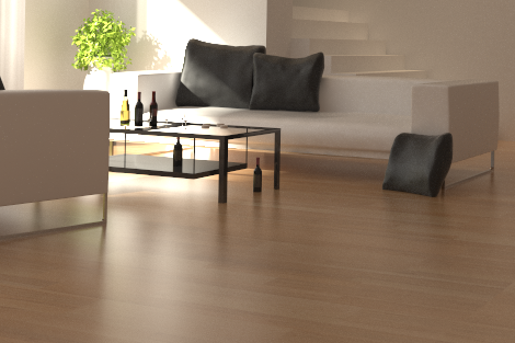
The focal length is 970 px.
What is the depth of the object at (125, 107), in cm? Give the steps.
Opposite edges: (125, 89), (124, 126)
True size ≈ 25.7 cm
Size in the image = √((125 − 124)² + (126 − 89)²) = 37 px
Distance from the camera = focal length × true size ÷ size in the image = 970 × 25.7 ÷ 37 = 673.8 cm
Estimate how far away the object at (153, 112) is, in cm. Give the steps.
Opposite edges: (154, 91), (152, 127)
True size ≈ 25.9 cm
Size in the image = √((154 − 152)² + (127 − 91)²) = 36 px
Distance from the camera = focal length × true size ÷ size in the image = 970 × 25.9 ÷ 36 = 697.9 cm
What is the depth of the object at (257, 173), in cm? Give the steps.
Opposite edges: (257, 157), (256, 193)
True size ≈ 24.8 cm
Size in the image = √((257 − 256)² + (193 − 157)²) = 36 px
Distance from the camera = focal length × true size ÷ size in the image = 970 × 24.8 ÷ 36 = 668.2 cm
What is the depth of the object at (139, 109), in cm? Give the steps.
Opposite edges: (139, 91), (139, 126)
True size ≈ 24.5 cm
Size in the image = 126 − 91 = 35 px
Distance from the camera = focal length × true size ÷ size in the image = 970 × 24.5 ÷ 35 = 679.0 cm
